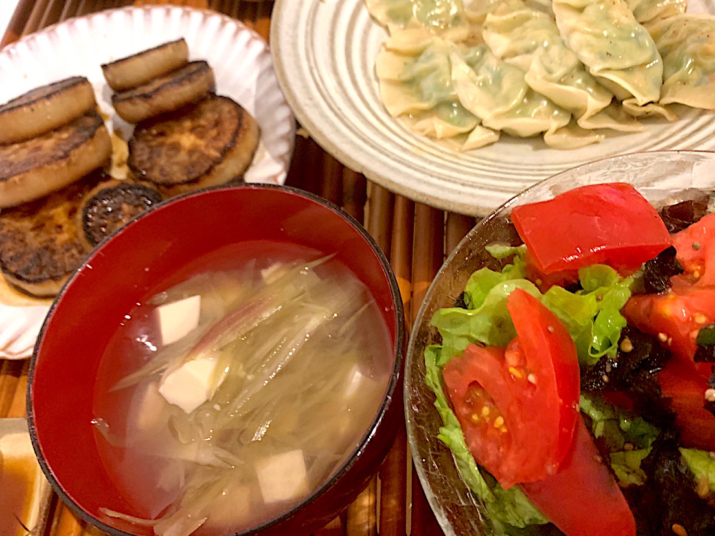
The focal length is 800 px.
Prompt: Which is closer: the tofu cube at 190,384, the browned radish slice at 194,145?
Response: The tofu cube is closer.

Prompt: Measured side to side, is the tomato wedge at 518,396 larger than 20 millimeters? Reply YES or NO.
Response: YES

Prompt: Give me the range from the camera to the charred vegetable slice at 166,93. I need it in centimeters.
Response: It's 31.9 centimeters away.

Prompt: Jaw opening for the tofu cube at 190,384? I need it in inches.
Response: Looks like 0.5 inches.

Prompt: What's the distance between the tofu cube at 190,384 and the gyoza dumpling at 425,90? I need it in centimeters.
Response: Looks like 17.2 centimeters.

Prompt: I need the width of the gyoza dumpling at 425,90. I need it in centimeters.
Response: Somewhere near 4.0 centimeters.

